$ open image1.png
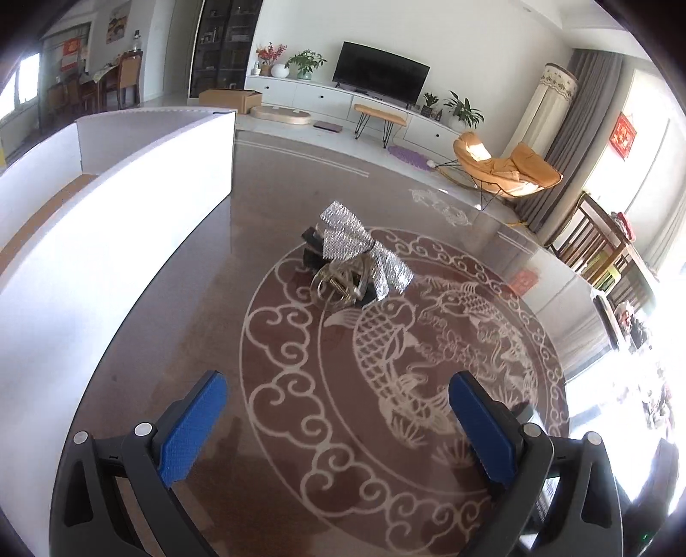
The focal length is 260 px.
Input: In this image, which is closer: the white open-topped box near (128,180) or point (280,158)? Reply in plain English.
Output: I'd say the white open-topped box near (128,180).
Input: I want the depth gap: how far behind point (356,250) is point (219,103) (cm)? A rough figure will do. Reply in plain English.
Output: Estimated 174 cm.
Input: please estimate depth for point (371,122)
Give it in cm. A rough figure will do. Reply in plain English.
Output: Around 214 cm.
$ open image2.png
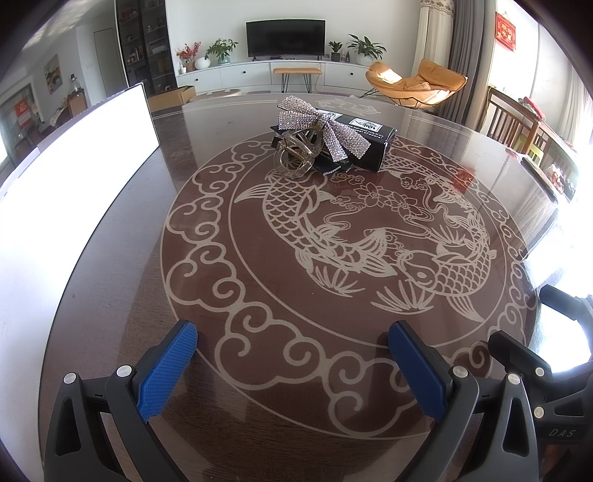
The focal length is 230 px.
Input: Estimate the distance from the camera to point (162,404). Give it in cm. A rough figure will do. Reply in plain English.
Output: It's roughly 7 cm from the lens.
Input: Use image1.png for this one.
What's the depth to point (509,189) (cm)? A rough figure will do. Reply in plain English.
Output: Maybe 139 cm.
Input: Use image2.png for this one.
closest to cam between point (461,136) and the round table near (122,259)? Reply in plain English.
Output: The round table near (122,259) is closer.
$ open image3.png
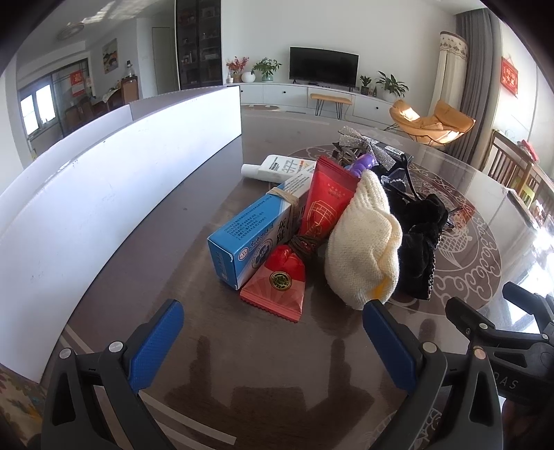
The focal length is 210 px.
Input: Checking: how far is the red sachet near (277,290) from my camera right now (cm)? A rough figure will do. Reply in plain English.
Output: It's roughly 14 cm from the lens.
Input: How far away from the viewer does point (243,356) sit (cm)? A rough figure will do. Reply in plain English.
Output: 12 cm, roughly.
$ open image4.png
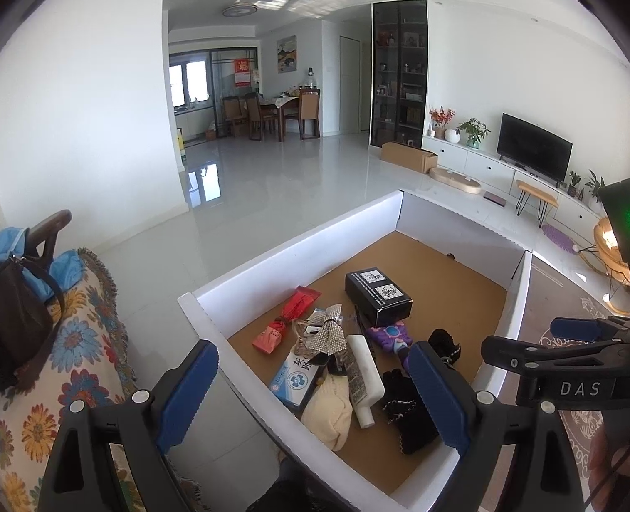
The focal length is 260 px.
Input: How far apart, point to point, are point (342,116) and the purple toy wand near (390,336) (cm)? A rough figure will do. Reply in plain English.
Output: roughly 472 cm
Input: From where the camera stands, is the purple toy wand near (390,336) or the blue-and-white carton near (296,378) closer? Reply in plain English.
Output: The blue-and-white carton is closer.
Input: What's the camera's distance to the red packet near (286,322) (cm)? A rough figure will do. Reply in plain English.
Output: Approximately 34 cm.
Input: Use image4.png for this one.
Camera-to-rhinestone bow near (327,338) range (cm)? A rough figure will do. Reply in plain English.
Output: Approximately 26 cm.
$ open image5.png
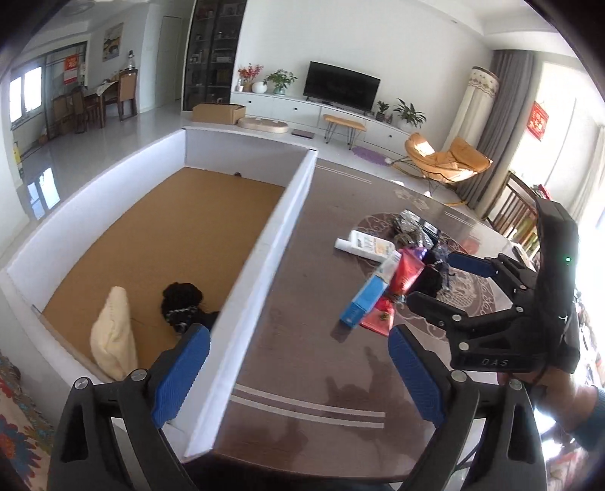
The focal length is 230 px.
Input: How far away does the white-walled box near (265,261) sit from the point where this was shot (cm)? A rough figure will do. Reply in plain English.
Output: Its depth is about 19 cm.
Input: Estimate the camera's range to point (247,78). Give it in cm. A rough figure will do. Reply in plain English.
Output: The depth is 230 cm.
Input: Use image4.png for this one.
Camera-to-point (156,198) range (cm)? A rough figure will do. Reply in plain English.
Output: Estimated at 159 cm.
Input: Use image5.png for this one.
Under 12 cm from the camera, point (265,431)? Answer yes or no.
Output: No
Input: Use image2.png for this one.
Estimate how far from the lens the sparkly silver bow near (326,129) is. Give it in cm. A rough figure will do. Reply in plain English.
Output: Roughly 16 cm from the viewpoint.
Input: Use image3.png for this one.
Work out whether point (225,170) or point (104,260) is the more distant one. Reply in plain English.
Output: Point (225,170) is farther.
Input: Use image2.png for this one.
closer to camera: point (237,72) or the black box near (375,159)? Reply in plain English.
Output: Pretty sure it's the black box near (375,159).
